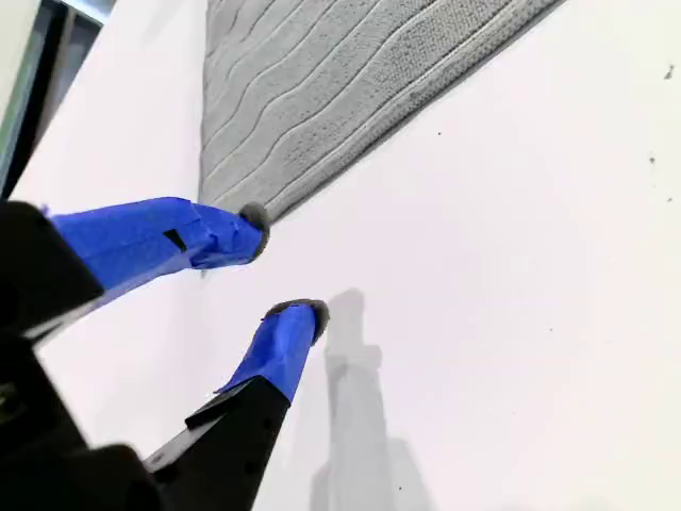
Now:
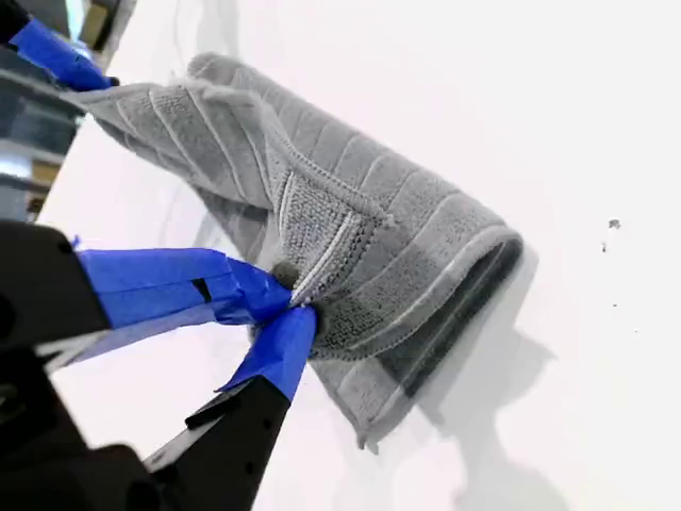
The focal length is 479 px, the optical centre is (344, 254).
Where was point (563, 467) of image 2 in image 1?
[499, 360]
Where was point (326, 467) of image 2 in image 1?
[246, 325]
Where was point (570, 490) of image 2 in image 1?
[499, 389]
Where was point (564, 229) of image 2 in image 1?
[600, 43]
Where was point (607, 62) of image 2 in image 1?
out of view
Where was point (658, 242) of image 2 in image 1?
out of view
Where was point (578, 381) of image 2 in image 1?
[553, 252]
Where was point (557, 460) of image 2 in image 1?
[493, 350]
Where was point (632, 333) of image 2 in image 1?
[652, 191]
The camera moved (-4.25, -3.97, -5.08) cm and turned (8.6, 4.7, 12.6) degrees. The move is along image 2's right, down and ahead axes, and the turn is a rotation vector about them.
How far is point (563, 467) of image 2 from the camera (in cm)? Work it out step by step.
Match in image 1: (499, 360)
Lens distortion: small
Corrected for the turn = (499, 360) rotated by (-8.6, -4.7, -12.6) degrees = (489, 401)
Parallax in x = 489 - 563 = -74 px
Pixels from centre = 489 - 344 = 145 px
Depth = (focal length * move right - pixels from centre * move ahead) / parallax = (479 * (-4.25) - 145 * (-5.08)) / (-74) = (-2035.75 - (-736.6)) / (-74) = -1299.15 / (-74) = 17.6 cm
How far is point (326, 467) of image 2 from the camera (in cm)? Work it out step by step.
Match in image 1: (246, 325)
Lens distortion: small
Corrected for the turn = (246, 325) rotated by (-8.6, -4.7, -12.6) degrees = (227, 428)
Parallax in x = 227 - 326 = -99 px
Pixels from centre = 227 - 344 = -117 px
Depth = (focal length * move right - pixels from centre * move ahead) / parallax = (479 * (-4.25) - (-117) * (-5.08)) / (-99) = (-2035.75 - 594.36) / (-99) = -2630.11 / (-99) = 26.6 cm
